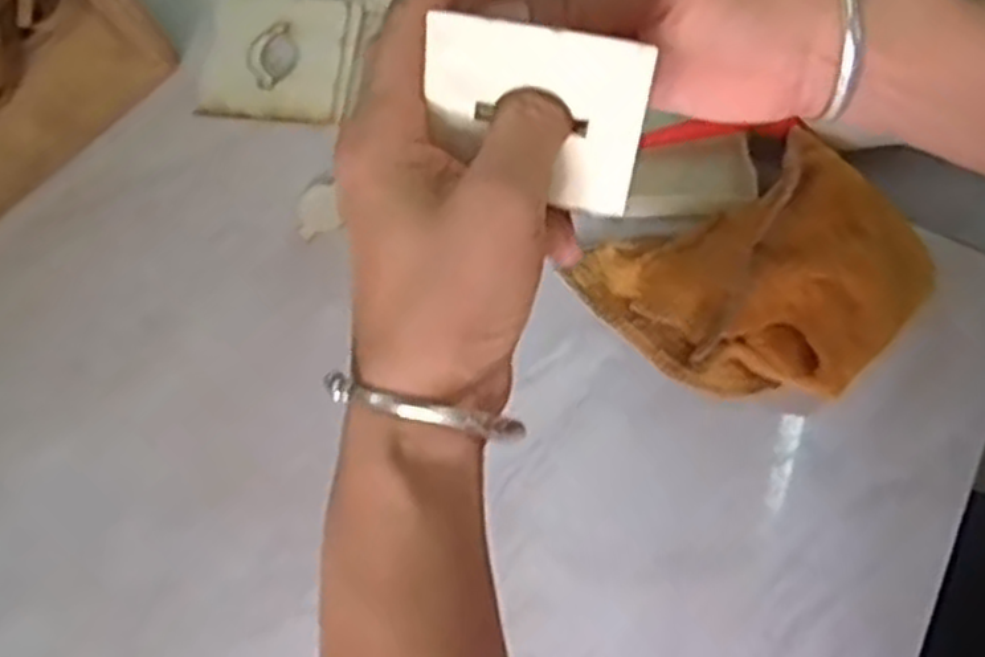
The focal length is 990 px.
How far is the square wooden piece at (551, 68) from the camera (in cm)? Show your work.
Edges: (424, 96), (642, 134)
Real size ≈ 6.3 cm
Size in the image = sqrt((642 - 424)^2 + (134 - 96)^2) = 221 px
Depth = focal length * real size / size in the image = 990 * 6.3 / 221 = 28.2 cm
